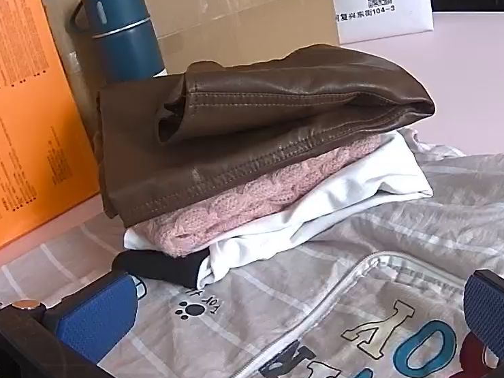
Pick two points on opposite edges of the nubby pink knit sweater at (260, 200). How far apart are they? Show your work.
Real size ≈ 16.7 cm
Opposite edges: (149, 244), (355, 163)
Apparent size = sqrt((355 - 149)^2 + (244 - 163)^2) = 221 px
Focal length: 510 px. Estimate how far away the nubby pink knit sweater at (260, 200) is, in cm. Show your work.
Depth = focal length * real size / apparent size = 510 * 16.7 / 221 = 38.5 cm
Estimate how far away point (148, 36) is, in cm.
50.1
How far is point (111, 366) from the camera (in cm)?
29.3
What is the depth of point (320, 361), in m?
0.269
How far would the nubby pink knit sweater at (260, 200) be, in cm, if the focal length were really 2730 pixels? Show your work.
Depth = focal length * real size / apparent size = 2730 * 16.7 / 221 = 206.3 cm
